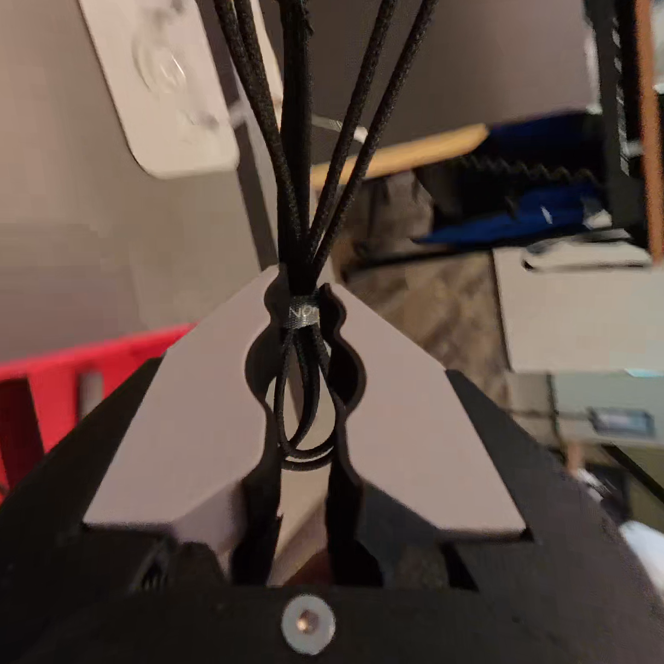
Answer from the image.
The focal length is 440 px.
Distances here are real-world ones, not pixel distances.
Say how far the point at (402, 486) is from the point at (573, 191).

2.121 m.

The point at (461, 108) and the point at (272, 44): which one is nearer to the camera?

The point at (272, 44).

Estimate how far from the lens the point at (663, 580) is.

1.863 m.

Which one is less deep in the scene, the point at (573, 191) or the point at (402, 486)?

The point at (402, 486).

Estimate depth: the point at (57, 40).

0.392 m.

